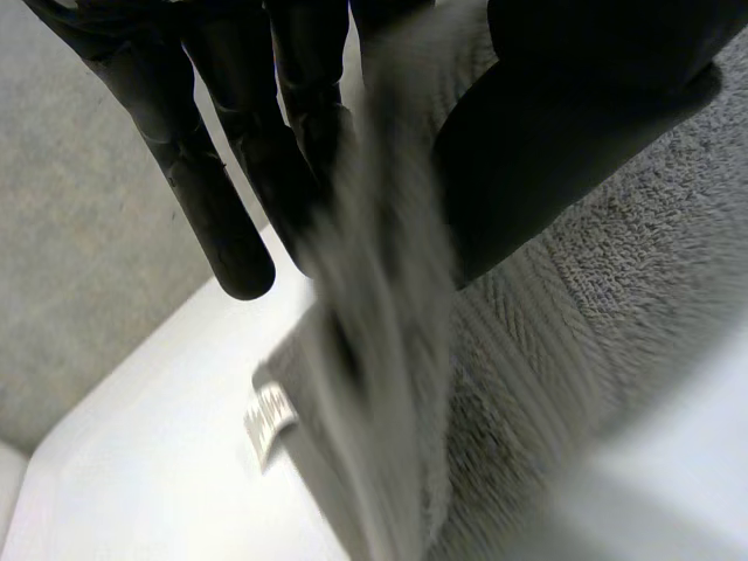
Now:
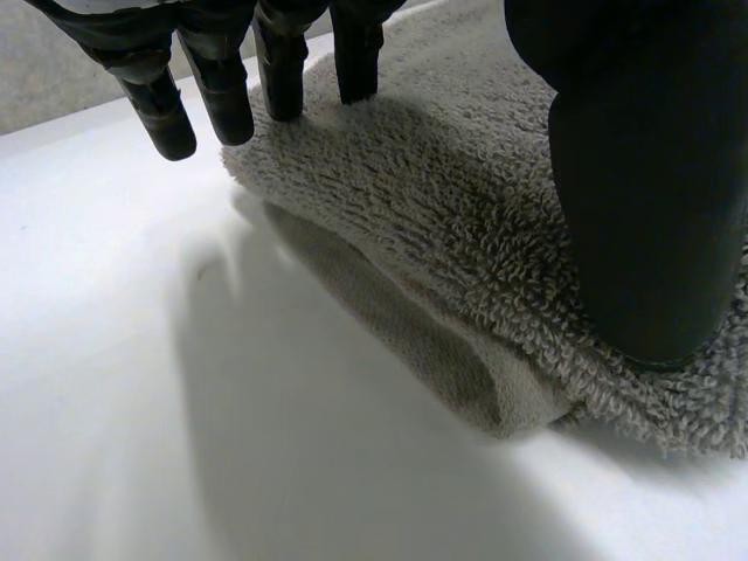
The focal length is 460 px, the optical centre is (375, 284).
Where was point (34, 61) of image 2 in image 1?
[92, 193]
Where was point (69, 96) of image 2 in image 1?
[126, 212]
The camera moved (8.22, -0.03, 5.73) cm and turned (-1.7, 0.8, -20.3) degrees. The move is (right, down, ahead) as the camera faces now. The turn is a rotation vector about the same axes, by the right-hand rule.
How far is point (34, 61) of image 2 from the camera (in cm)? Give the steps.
Same point in image 1: (92, 193)
Lens distortion: small
Without the rotation = (92, 193) rotated by (1.7, -0.8, 20.3) degrees = (133, 83)
Disparity in x = 133 − 34 = 99 px
Pixels from centre = 133 − 375 = -242 px
Depth = (focal length × move right − pixels from centre × move ahead) ÷ disparity = (460 × 8.22 − (-242) × 5.73) ÷ 99 = (3781.2 − (-1386.66)) ÷ 99 = 5167.86 ÷ 99 = 52.2 cm
